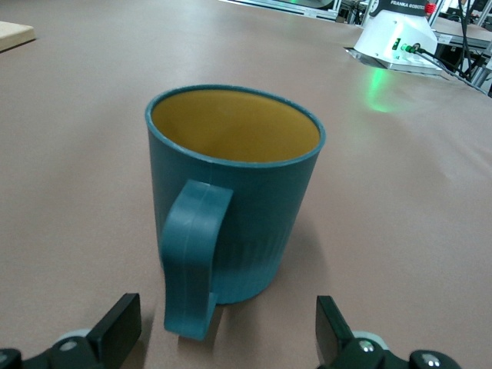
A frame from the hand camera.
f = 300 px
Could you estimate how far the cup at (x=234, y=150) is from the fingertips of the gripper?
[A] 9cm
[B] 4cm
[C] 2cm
[A] 9cm
